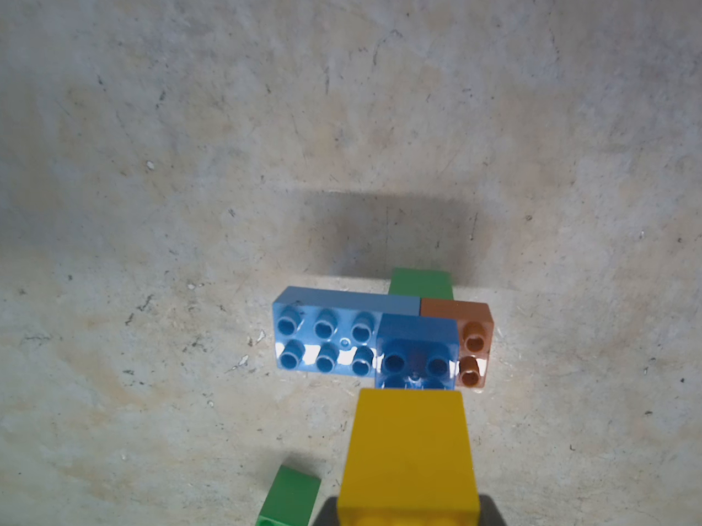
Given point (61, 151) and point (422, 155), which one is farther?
point (61, 151)

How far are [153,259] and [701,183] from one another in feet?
0.997

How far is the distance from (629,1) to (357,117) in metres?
0.131

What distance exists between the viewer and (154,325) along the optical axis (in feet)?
0.844

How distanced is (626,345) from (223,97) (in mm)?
257

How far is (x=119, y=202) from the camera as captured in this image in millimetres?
235

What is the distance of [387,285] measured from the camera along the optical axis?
216 millimetres

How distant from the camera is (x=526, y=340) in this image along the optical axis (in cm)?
20.8

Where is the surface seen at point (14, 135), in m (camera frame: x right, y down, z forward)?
(-0.175, -0.062, 0.236)

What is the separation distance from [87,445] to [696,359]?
1.388 ft

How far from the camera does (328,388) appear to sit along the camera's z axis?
246 mm

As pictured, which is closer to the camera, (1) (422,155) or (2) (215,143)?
(1) (422,155)

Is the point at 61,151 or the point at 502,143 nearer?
the point at 502,143

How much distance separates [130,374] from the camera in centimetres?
27.4

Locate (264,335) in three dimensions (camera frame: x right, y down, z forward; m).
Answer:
(-0.052, 0.044, 0.243)

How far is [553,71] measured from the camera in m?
0.167

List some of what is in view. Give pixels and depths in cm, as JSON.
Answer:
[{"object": "square yellow brick", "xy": [407, 456], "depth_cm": 9.0}]

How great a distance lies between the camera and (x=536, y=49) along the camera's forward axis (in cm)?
16.7
